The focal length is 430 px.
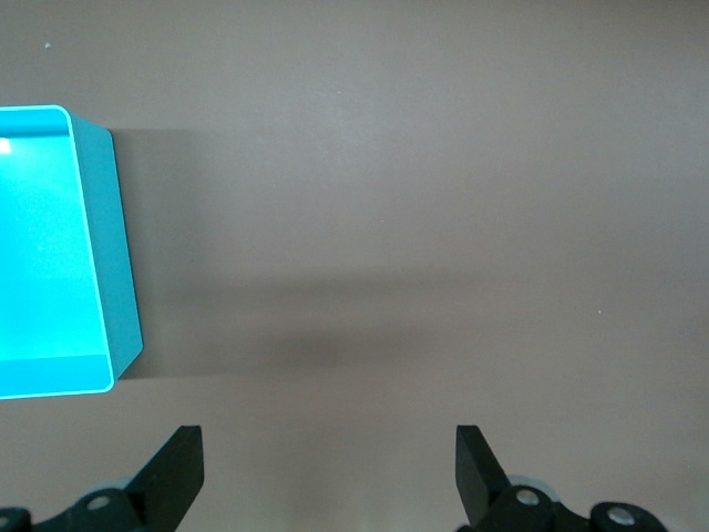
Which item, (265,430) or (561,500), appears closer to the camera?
(265,430)

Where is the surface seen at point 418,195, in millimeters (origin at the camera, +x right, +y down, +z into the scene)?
(81, -101, 579)

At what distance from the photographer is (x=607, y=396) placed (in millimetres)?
658

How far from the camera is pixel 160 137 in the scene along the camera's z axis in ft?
1.793

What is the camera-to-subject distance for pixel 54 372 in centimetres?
55.5

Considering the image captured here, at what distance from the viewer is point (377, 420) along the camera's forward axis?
2.117ft

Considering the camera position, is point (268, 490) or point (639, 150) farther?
point (268, 490)

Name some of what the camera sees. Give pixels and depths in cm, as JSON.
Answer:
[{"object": "open teal bin", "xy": [122, 299], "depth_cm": 53.7}]

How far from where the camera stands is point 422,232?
1.935 feet

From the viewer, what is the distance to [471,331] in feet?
2.047

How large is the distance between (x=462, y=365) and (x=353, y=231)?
0.256m

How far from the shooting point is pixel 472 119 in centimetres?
56.2

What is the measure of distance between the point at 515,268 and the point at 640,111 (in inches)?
10.45

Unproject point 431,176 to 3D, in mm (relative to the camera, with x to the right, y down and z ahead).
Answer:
(98, -126, 575)

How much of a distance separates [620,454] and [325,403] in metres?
0.482

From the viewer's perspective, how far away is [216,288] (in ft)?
1.937

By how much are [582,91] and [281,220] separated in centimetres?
43.2
